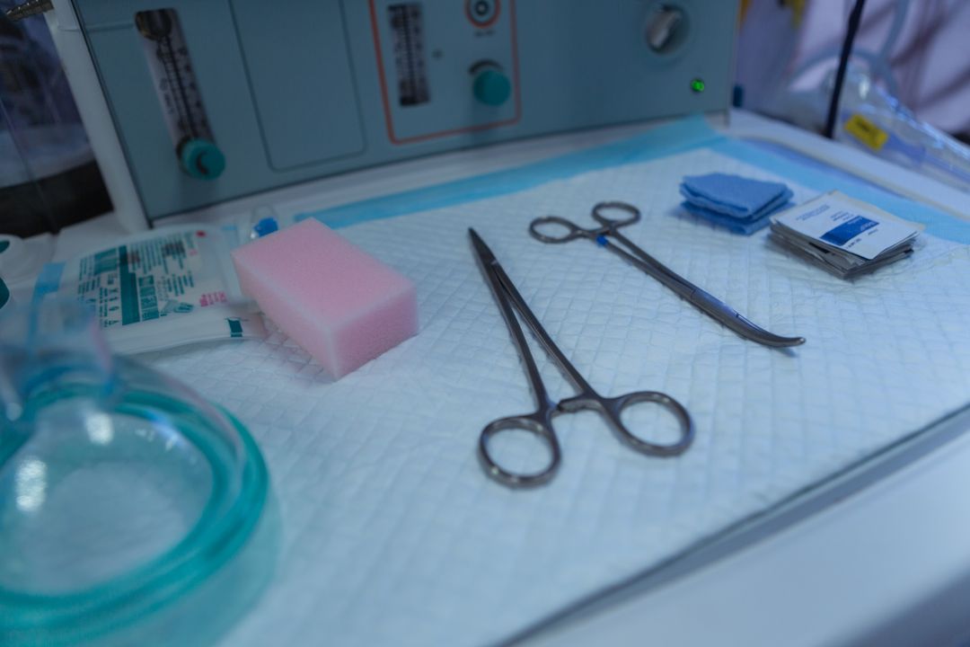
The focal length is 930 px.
Prompt: From this photo, how wide is the pink foam sponge @ (328, 294), in inches? Number only.
Response: 1.7

Prompt: Taking depth into account, what's the distance between the folded blue gauze @ (735, 195) and the forceps finger ring @ (558, 222), in inches? Number only.
Response: 3.2

Prompt: How long is it, the folded blue gauze @ (735, 195), in inches? Number only.
Response: 2.0

Prompt: Tell me the distance from the camera to the forceps finger ring @ (558, 222). Use inches. Number only.
Response: 17.2

